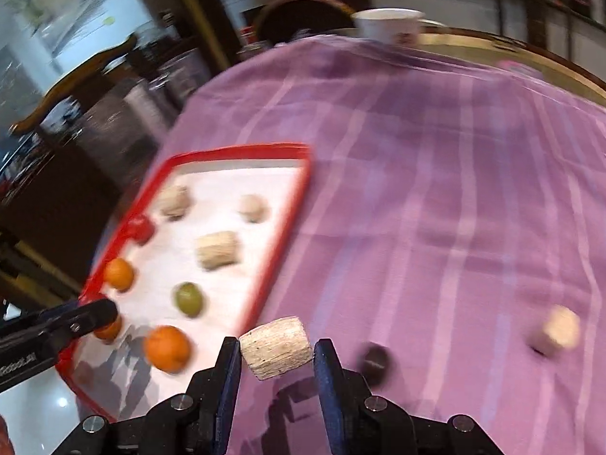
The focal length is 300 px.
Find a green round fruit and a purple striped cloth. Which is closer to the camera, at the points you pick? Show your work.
Green round fruit: pixel (189, 298), depth ≈ 23.0 cm
Purple striped cloth: pixel (471, 198), depth ≈ 20.4 cm
Compare the depths: 20.4 < 23.0
Closer: purple striped cloth
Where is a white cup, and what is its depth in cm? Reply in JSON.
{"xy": [393, 25], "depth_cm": 28.6}
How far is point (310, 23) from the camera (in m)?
1.21
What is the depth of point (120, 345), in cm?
25.4
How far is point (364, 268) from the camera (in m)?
0.21
